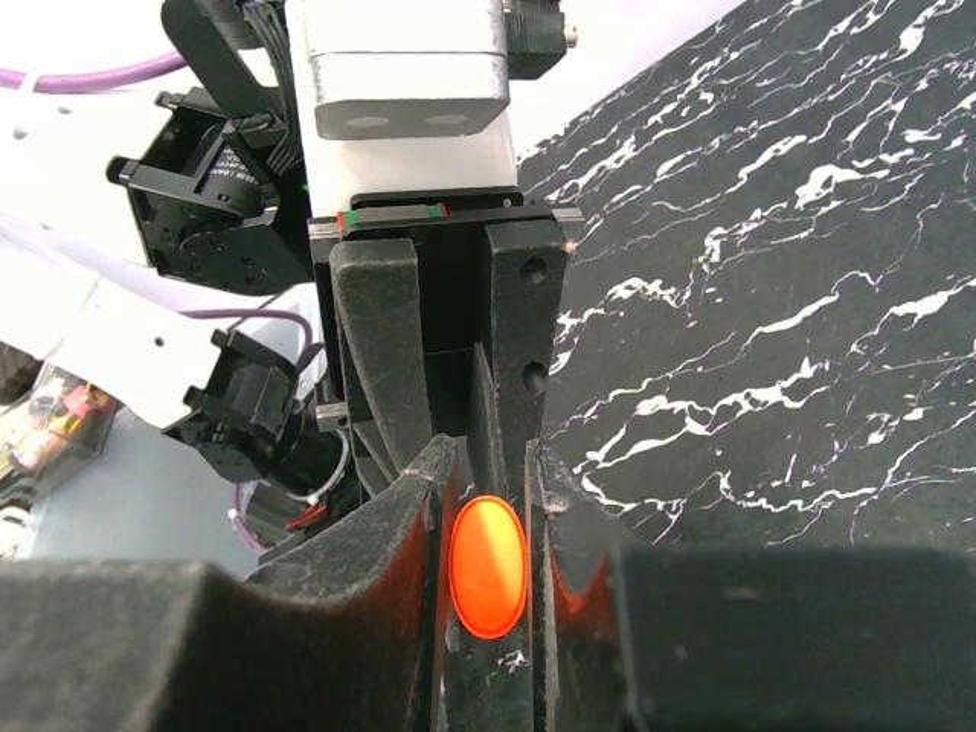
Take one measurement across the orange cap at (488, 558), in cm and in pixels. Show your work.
Real size ≈ 2.6 cm
Endpoints: (488, 496), (488, 638)
Size in pixels = 638 − 496 = 142 px
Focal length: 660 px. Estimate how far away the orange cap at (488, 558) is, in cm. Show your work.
Distance = focal length × real size ÷ size in pixels = 660 × 2.6 ÷ 142 = 12.1 cm
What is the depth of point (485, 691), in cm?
37.6
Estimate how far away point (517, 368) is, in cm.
19.5
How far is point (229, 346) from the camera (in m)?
0.45
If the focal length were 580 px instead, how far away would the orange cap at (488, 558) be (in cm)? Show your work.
Distance = focal length × real size ÷ size in pixels = 580 × 2.6 ÷ 142 = 10.6 cm
